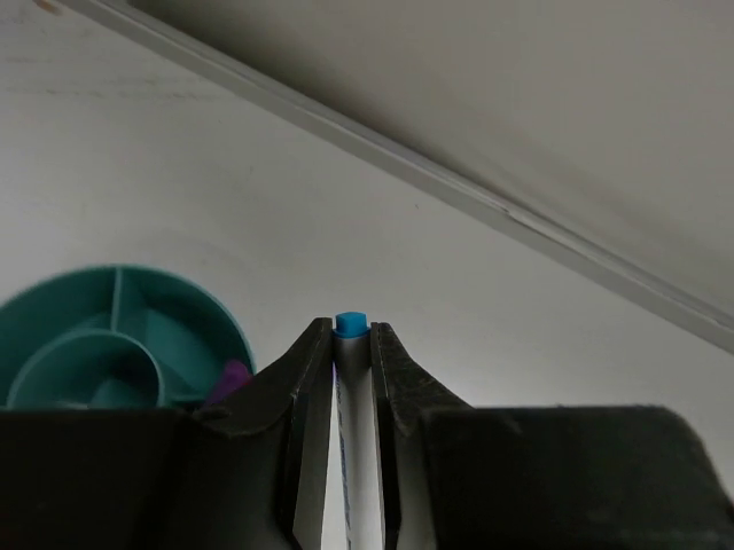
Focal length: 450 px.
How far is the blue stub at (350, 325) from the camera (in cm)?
14.1
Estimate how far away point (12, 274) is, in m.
0.316
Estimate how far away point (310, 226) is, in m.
0.383
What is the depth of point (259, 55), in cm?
47.1
